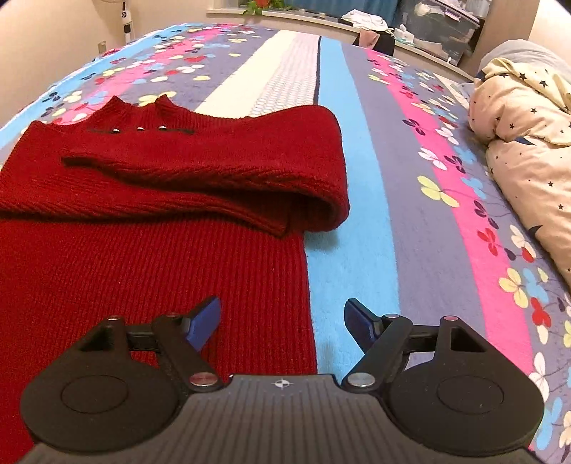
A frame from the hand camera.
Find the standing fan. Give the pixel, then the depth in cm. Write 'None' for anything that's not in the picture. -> None
distance camera the red sweater at [142, 250]
(Unit: cm)
Write 'None' for anything that's not in the picture. -> 21.1 cm
At which pixel can you see a striped floral bedspread, and how far away, in cm? Write 'None' for anything that's not in the picture. -> [428, 221], 31.6 cm
I need the actual distance from the point at [371, 271] to the point at [253, 34], not the on-screen one. (Unit: cm) -> 111.6 cm
Depth to the point at [337, 176], please. (Unit: cm) -> 22.5 cm
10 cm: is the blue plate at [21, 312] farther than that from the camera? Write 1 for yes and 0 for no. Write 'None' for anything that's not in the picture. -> None
